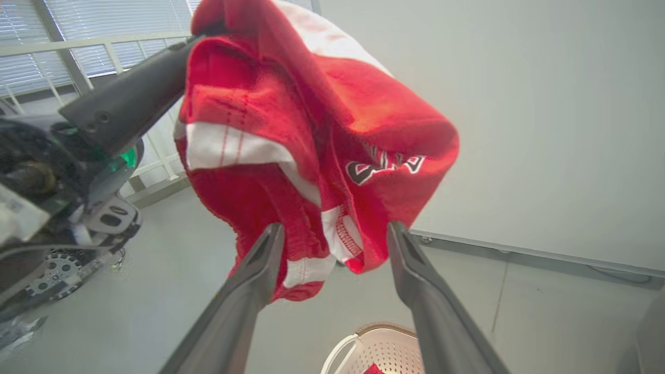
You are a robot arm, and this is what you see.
I'd like the distance from the camera to the spot at pixel (394, 333). Roughly is fine.
51cm.

At what distance from the camera does the spot at pixel (523, 225) appear? Roughly is fine.
68cm.

Checking: how far is the spot at pixel (501, 190) from the spot at pixel (119, 54)? Roughly is fine.
273cm.

Tell me the distance between the spot at pixel (326, 333) and the spot at pixel (82, 62). Roughly is fine.
251cm.

Estimate the distance from the camera to the spot at pixel (119, 54). Roughly is fine.
191cm.

Could you estimate how far the spot at pixel (82, 62) is from the camera? Roughly is fine.
174cm.

Say the depth of the spot at pixel (501, 190). Roughly is fine.
67cm.

The spot at pixel (326, 333) closer than 100cm to the lens? True or false?
True.

